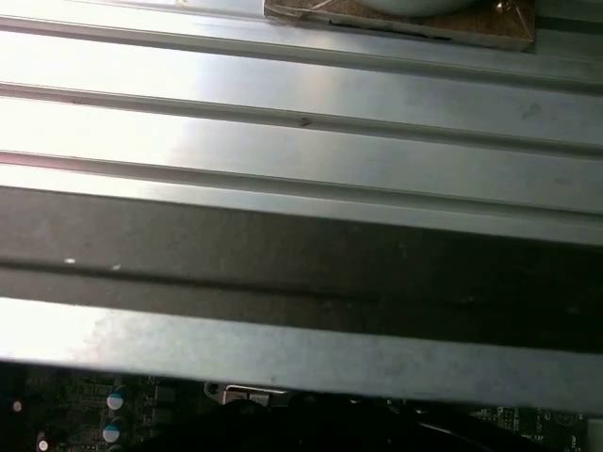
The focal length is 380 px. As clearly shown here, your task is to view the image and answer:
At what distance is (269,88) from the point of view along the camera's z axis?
0.220 meters

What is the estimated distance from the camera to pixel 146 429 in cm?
18.2

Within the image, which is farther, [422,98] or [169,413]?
[422,98]

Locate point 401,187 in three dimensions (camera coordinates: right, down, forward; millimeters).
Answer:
(59, -24, 215)

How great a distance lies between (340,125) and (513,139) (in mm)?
103

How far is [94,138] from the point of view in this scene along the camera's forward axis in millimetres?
214

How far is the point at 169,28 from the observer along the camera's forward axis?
0.220 metres

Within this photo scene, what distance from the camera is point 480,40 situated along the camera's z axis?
22.0 centimetres

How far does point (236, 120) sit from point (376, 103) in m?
0.083

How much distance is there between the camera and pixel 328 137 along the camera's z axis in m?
0.219

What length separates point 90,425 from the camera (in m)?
0.181

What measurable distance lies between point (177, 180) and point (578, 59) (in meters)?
0.251

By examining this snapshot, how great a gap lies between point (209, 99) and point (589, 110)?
0.227 metres

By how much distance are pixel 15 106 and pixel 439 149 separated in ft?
0.814

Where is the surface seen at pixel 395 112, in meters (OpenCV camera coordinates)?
(0.057, -0.069, 0.220)

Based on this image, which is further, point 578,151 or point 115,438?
point 578,151

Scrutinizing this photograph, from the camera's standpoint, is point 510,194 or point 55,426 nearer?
point 55,426

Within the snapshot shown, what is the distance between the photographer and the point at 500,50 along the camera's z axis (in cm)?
22.4

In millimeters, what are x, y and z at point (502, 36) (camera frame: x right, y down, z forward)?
(119, -113, 216)

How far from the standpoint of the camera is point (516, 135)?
0.219 metres

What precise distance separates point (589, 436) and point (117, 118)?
12.17 inches
